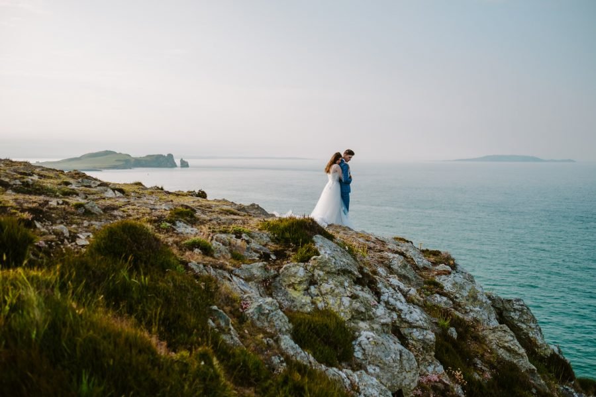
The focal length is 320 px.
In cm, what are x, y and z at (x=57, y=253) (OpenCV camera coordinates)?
(-483, 111, 646)

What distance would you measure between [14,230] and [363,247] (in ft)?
42.1

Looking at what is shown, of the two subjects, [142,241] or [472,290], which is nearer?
[142,241]

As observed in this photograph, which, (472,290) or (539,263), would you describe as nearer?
(472,290)

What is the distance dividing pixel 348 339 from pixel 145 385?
211 inches

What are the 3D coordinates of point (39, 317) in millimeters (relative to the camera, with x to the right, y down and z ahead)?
(-2957, 1359, 3674)

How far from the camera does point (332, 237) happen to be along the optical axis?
13.1m

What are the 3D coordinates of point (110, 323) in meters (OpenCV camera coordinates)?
(-2.45, 1.63, 4.19)

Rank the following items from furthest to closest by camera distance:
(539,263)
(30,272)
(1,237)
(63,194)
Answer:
(539,263) → (63,194) → (1,237) → (30,272)

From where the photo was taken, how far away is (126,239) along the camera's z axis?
6.80m

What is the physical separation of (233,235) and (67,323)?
8.02m

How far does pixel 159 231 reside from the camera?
10.5 m

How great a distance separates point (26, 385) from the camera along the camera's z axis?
10.2 feet

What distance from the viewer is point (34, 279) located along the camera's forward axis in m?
4.59

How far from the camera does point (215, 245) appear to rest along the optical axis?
1034 centimetres

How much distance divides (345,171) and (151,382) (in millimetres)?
18917

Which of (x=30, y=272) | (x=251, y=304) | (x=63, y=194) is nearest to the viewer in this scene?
(x=30, y=272)

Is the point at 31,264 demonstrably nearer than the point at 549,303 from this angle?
Yes

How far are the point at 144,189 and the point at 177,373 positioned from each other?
19.8 m

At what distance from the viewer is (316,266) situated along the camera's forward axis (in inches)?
409

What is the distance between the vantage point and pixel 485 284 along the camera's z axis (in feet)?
169

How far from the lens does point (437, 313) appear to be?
12.0 metres

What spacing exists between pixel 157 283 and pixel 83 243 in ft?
10.3
